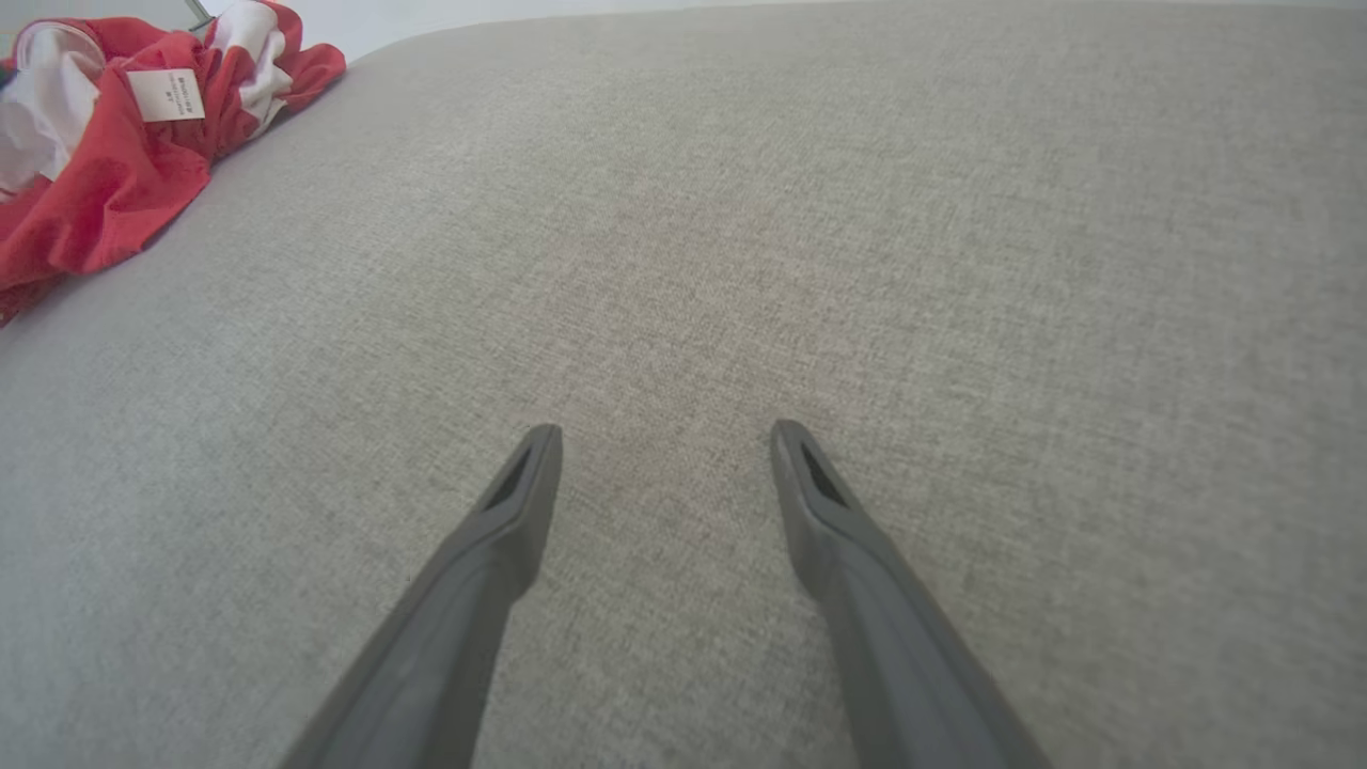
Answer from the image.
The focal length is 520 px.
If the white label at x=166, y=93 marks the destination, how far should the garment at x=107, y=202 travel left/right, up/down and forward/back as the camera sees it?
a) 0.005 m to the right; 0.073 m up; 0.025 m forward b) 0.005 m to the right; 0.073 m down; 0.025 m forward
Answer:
a
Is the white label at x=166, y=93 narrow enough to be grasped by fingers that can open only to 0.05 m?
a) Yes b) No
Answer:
a
